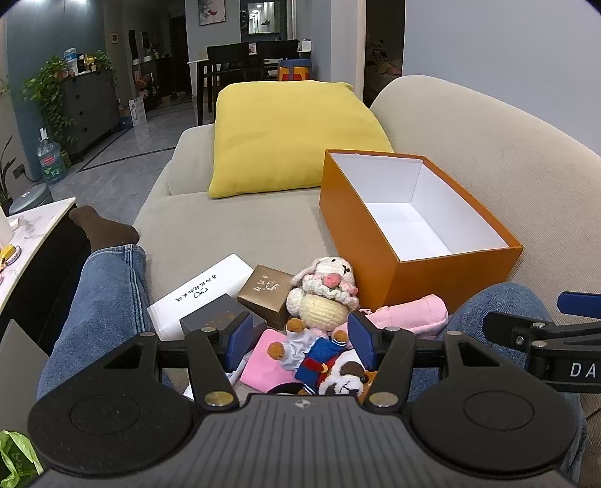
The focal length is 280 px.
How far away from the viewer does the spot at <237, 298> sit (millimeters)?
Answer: 327 millimeters.
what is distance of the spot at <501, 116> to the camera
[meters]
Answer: 0.34 meters.
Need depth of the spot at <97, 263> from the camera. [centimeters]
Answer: 32 centimeters.
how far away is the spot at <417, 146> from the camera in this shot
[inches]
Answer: 21 inches.
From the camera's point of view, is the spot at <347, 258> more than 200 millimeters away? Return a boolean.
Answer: True
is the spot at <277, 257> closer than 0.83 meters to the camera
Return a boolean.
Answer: True
